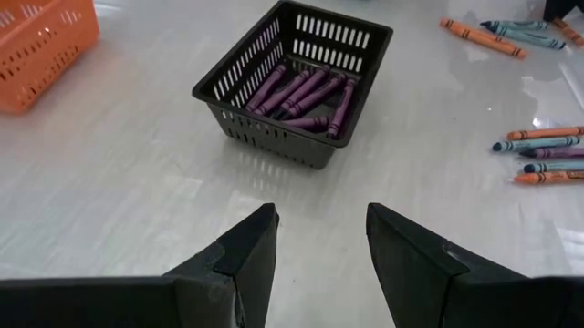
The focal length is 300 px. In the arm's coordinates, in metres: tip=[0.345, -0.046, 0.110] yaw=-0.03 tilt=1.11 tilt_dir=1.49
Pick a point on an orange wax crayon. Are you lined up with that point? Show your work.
Orange wax crayon: at (522, 135)
Going straight down, the gripper lands at: (294, 304)
Error right in the picture ~ 0.207 m
Error up in the picture ~ 0.145 m
Picture right, in the arm's axes = (cos(yaw), sin(yaw)) = (cos(-0.03), sin(-0.03)) = (1.000, -0.030)
Picture up, in the arm's axes = (-sin(yaw), cos(yaw)) = (0.030, 1.000)
Move = error right * picture right + error up * picture up = 0.207 * (1.000, -0.030) + 0.145 * (0.030, 1.000) = (0.211, 0.139) m
Target = tip + move = (0.345, -0.046) + (0.211, 0.139) = (0.556, 0.093) m
Length of the move = sqrt(0.211**2 + 0.139**2) = 0.253 m
Lined up (within 0.02 m)? 0.253 >= 0.02, so no
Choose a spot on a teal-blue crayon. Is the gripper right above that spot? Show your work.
Teal-blue crayon: at (507, 146)
Going straight down, the gripper lands at: (294, 304)
Error right in the picture ~ 0.187 m
Error up in the picture ~ 0.131 m
Picture right, in the arm's axes = (cos(yaw), sin(yaw)) = (cos(-0.03), sin(-0.03)) = (1.000, -0.030)
Picture up, in the arm's axes = (-sin(yaw), cos(yaw)) = (0.030, 1.000)
Move = error right * picture right + error up * picture up = 0.187 * (1.000, -0.030) + 0.131 * (0.030, 1.000) = (0.191, 0.125) m
Target = tip + move = (0.345, -0.046) + (0.191, 0.125) = (0.536, 0.079) m
Length of the move = sqrt(0.191**2 + 0.125**2) = 0.228 m
Lined up (within 0.02 m)? 0.228 >= 0.02, so no
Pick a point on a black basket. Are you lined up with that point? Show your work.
Black basket: at (303, 37)
Going straight down, the gripper lands at: (294, 304)
Error right in the picture ~ 0.002 m
Error up in the picture ~ 0.237 m
Picture right, in the arm's axes = (cos(yaw), sin(yaw)) = (cos(-0.03), sin(-0.03)) = (1.000, -0.030)
Picture up, in the arm's axes = (-sin(yaw), cos(yaw)) = (0.030, 1.000)
Move = error right * picture right + error up * picture up = 0.002 * (1.000, -0.030) + 0.237 * (0.030, 1.000) = (0.009, 0.237) m
Target = tip + move = (0.345, -0.046) + (0.009, 0.237) = (0.354, 0.191) m
Length of the move = sqrt(0.009**2 + 0.237**2) = 0.237 m
Lined up (within 0.02 m)? 0.237 >= 0.02, so no
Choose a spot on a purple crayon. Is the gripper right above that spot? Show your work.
Purple crayon: at (276, 76)
Going straight down, the gripper lands at: (294, 304)
Error right in the picture ~ -0.022 m
Error up in the picture ~ 0.202 m
Picture right, in the arm's axes = (cos(yaw), sin(yaw)) = (cos(-0.03), sin(-0.03)) = (1.000, -0.030)
Picture up, in the arm's axes = (-sin(yaw), cos(yaw)) = (0.030, 1.000)
Move = error right * picture right + error up * picture up = -0.022 * (1.000, -0.030) + 0.202 * (0.030, 1.000) = (-0.016, 0.203) m
Target = tip + move = (0.345, -0.046) + (-0.016, 0.203) = (0.329, 0.157) m
Length of the move = sqrt((-0.016)**2 + 0.203**2) = 0.204 m
Lined up (within 0.02 m)? 0.204 >= 0.02, so no
